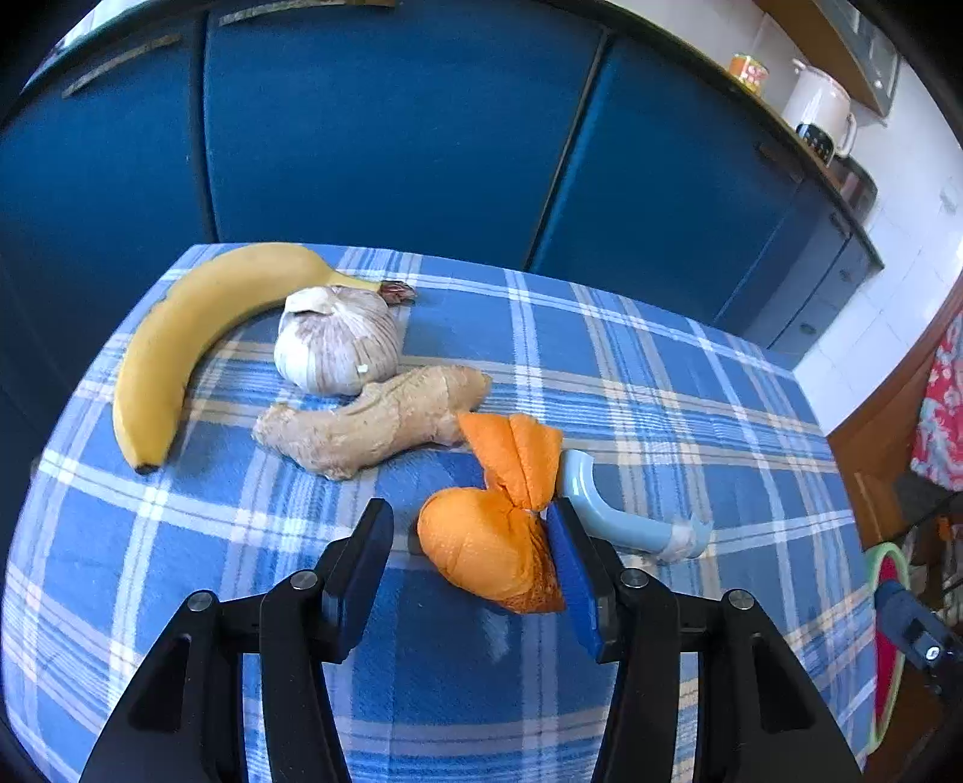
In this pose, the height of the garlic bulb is 36mm.
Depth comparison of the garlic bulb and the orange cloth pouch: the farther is the garlic bulb.
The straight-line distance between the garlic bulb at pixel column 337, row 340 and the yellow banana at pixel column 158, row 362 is 82mm.
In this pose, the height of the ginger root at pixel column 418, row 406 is 23mm.
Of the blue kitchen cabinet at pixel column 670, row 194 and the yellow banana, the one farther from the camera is the blue kitchen cabinet.
